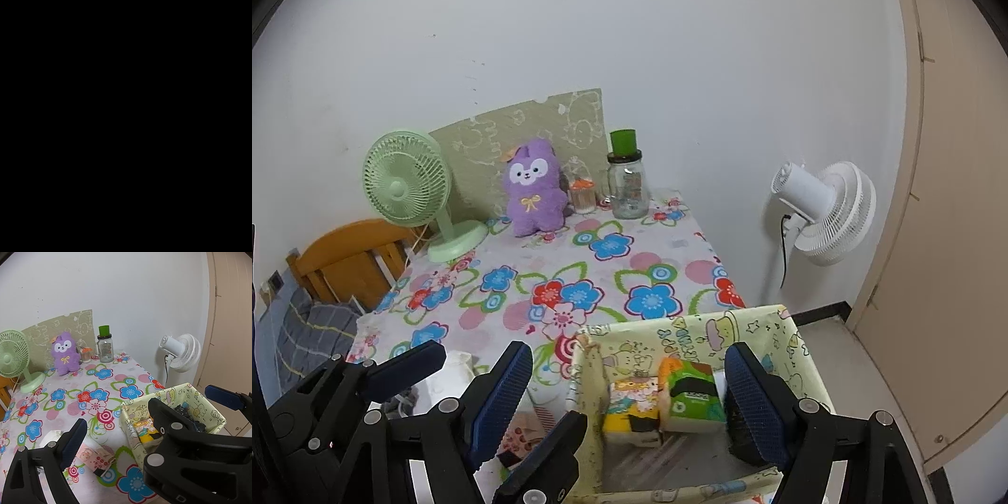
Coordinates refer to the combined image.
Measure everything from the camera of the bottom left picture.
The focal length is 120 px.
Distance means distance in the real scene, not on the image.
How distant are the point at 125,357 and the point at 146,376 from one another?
211 mm

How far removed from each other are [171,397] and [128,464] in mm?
194

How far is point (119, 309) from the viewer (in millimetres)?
620

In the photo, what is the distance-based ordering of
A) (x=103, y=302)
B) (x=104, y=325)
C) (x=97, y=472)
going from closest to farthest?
(x=97, y=472), (x=103, y=302), (x=104, y=325)

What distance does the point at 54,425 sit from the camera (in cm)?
30.1

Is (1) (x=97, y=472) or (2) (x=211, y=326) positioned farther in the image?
(2) (x=211, y=326)

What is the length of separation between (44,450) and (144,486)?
0.735 ft

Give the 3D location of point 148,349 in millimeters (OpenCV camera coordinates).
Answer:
(167, -213, 851)

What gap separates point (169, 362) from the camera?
0.78 meters

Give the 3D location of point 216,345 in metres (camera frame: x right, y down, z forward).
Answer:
(0.847, -0.331, 0.864)

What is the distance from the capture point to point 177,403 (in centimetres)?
30.5

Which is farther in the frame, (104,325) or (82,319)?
(104,325)

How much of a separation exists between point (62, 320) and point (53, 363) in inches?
10.07

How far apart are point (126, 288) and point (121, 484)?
840 mm

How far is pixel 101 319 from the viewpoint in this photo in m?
0.62

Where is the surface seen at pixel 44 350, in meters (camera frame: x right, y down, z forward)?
(-0.462, -0.167, 0.554)

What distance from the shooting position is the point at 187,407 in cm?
29.1

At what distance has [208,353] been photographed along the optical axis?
0.98 meters

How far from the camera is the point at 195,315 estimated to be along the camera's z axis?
827 mm

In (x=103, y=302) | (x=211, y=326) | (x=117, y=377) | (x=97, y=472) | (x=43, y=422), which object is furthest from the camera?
(x=211, y=326)

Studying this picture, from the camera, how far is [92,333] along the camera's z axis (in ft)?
2.09

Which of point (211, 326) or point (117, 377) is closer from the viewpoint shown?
point (117, 377)

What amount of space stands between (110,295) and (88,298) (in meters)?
0.13
